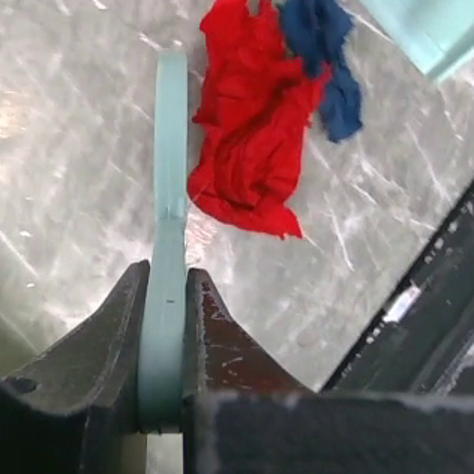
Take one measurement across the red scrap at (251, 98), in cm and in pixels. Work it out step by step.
Actual size ≈ 6.4 cm
Edges: (201, 94), (316, 104)
Apparent size = √((316 − 201)² + (104 − 94)²) = 115 px
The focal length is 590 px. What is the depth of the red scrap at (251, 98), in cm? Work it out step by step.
Distance from the camera = focal length × actual size ÷ apparent size = 590 × 6.4 ÷ 115 = 32.8 cm
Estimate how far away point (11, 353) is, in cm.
33.6
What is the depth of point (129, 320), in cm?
10.2
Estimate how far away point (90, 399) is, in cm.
6.6
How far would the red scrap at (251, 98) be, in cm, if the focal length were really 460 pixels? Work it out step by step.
Distance from the camera = focal length × actual size ÷ apparent size = 460 × 6.4 ÷ 115 = 25.6 cm
